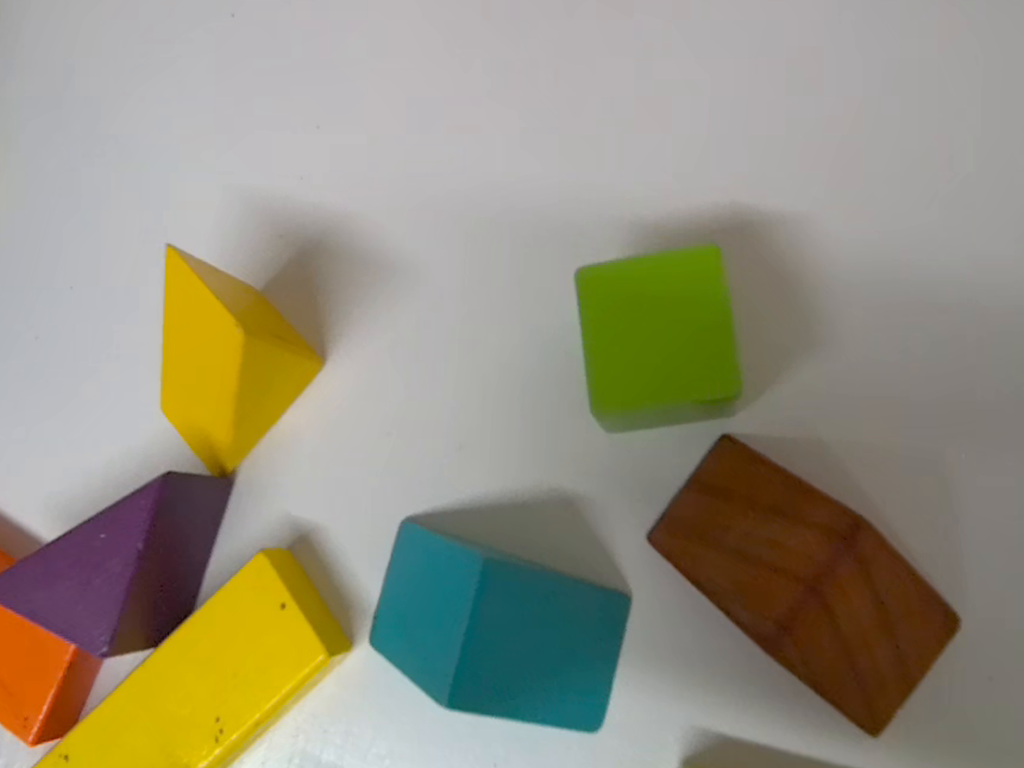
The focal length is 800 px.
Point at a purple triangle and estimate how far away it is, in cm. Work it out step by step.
Location: (106, 586)
Endpoints: (93, 517), (164, 636)
Size in pixels = √((164 - 93)² + (636 - 517)²) = 139 px
Physical size ≈ 3.3 cm
Depth = focal length · physical size / size in pixels = 800 · 3.3 / 139 = 19.0 cm
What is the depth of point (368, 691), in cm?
19.3
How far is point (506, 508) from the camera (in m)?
0.193
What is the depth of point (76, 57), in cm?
25.0
